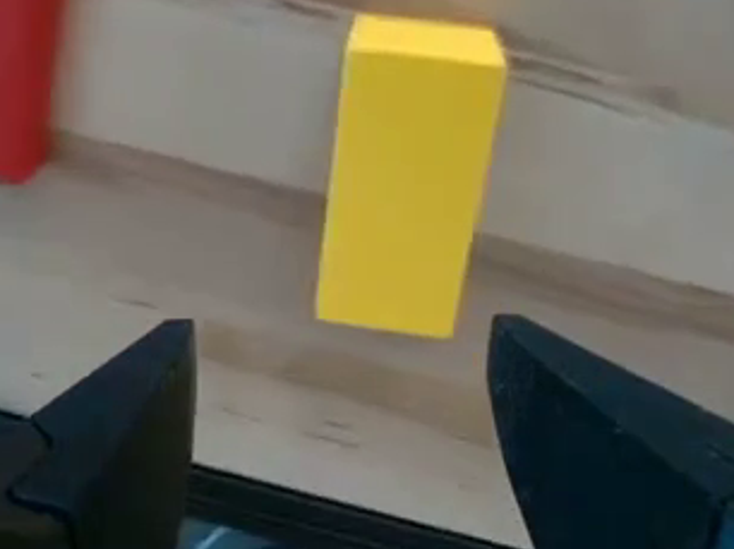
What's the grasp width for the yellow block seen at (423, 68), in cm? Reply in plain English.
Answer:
The span of the yellow block seen at (423, 68) from edge to edge is 2.9 cm.
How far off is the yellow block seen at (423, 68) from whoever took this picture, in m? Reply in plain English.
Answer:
Seen from the camera, the yellow block seen at (423, 68) lies at a depth of 0.143 m.
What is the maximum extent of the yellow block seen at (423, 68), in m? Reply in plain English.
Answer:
The physical length of the yellow block seen at (423, 68) comes to roughly 0.064 m.
